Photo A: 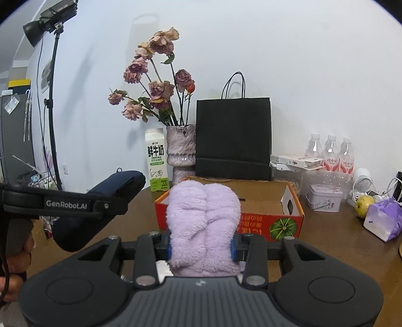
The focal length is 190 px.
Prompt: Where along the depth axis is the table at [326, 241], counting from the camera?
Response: Approximately 33.9 centimetres.

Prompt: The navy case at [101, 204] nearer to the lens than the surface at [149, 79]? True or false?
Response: True.

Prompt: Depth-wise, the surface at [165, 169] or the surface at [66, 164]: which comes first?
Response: The surface at [165, 169].

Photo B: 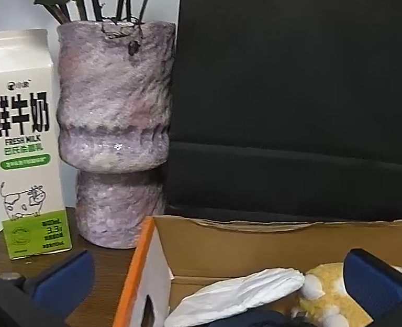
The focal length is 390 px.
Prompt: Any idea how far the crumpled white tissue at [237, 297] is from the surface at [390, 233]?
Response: Approximately 16.8 centimetres.

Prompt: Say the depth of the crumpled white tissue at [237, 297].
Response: Approximately 28.7 centimetres.

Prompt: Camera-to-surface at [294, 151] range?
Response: Approximately 35.5 centimetres.

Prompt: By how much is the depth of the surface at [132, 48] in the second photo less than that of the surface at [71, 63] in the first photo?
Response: 66.1 centimetres.

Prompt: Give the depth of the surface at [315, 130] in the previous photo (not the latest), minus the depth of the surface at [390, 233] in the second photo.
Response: 20.4 centimetres.

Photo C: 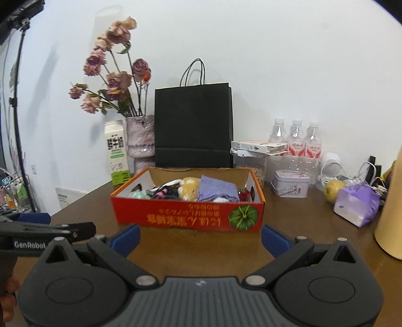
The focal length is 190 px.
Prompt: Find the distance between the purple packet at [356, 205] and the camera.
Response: Approximately 33.4 centimetres.

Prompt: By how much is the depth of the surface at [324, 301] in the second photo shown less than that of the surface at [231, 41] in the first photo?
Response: 30.4 centimetres.

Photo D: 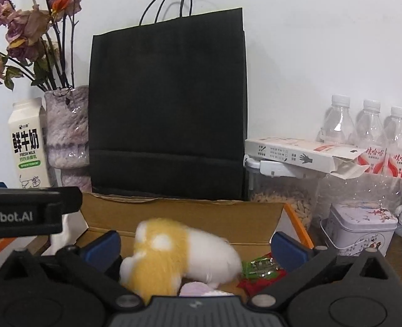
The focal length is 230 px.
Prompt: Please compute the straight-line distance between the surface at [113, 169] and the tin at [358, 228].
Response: Approximately 37.4 centimetres.

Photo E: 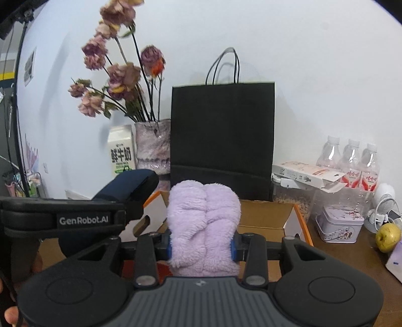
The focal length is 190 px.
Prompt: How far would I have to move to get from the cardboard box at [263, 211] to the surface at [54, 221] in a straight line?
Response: Approximately 39.5 centimetres.

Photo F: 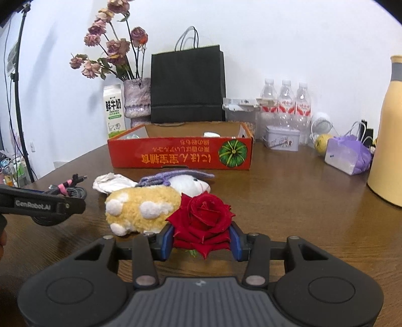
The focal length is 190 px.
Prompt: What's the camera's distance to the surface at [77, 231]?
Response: Approximately 21.3 centimetres.

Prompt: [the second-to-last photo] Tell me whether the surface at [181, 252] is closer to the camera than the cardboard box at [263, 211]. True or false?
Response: True.

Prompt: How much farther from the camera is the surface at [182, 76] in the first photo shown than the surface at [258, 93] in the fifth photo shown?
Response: 17.2 centimetres.

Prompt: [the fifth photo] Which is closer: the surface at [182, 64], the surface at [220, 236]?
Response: The surface at [220, 236].

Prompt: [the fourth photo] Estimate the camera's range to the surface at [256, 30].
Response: Approximately 34.8 centimetres.

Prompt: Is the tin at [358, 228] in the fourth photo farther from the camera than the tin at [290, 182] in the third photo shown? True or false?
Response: False.

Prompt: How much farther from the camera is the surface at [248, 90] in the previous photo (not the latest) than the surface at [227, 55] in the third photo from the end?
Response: 8.2 centimetres.

